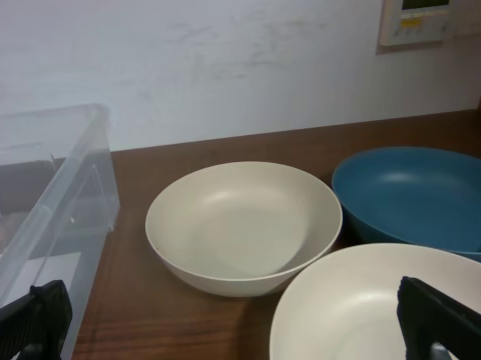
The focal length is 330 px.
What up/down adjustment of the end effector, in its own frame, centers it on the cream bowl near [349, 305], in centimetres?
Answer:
It's 14 centimetres down.
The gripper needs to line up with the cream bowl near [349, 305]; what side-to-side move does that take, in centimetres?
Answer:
10 centimetres right, more or less.
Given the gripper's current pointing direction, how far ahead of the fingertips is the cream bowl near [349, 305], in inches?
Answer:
Around 5 inches to go.
